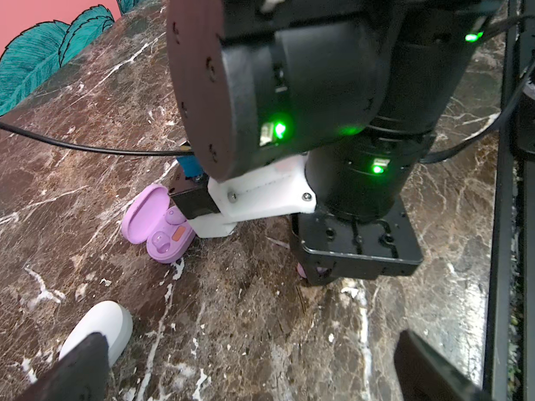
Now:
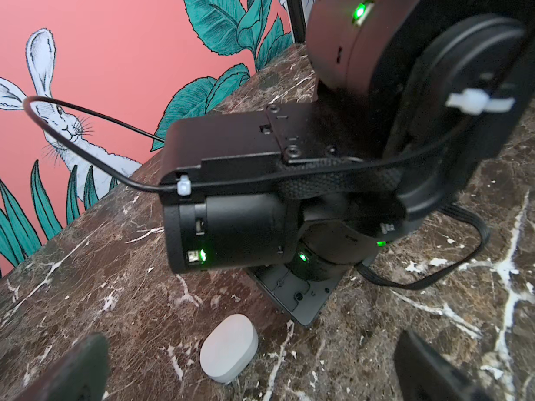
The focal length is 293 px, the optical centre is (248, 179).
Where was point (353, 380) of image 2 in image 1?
[233, 336]
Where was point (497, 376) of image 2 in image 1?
[354, 295]
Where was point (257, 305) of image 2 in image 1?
[131, 284]
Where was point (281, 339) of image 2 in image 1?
[159, 314]
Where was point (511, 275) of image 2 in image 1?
hidden
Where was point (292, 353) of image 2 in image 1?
[172, 326]
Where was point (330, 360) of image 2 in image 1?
[211, 322]
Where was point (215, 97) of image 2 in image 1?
[71, 48]
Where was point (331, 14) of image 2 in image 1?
moved
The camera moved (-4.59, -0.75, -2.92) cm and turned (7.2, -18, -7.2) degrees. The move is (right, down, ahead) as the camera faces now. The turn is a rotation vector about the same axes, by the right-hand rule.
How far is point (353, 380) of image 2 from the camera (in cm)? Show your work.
In image 1: (233, 336)
Lens distortion: small, but non-square pixels can throw off triangulation
Estimated depth ~ 25.0 cm
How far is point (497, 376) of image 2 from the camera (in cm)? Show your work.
In image 1: (354, 295)
Lens distortion: small, but non-square pixels can throw off triangulation
Estimated depth ~ 22.2 cm
